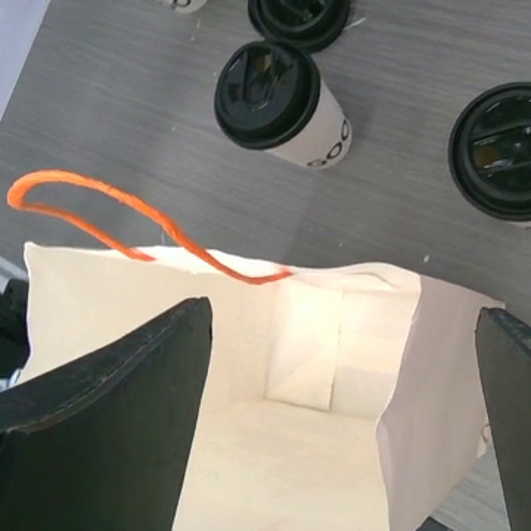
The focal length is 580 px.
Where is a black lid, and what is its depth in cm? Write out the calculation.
Position in the image: (521, 142)
Endpoints: (519, 83), (519, 220)
Size in pixels = 220 - 83 = 137 px
Real size: about 8.7 cm
Distance = focal length * real size / size in pixels = 580 * 8.7 / 137 = 36.8 cm
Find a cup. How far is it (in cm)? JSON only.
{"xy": [276, 106], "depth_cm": 42.8}
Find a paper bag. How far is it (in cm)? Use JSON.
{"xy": [344, 412], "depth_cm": 50.0}
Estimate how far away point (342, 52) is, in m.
0.556
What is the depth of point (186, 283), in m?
0.287
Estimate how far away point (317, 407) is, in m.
0.508
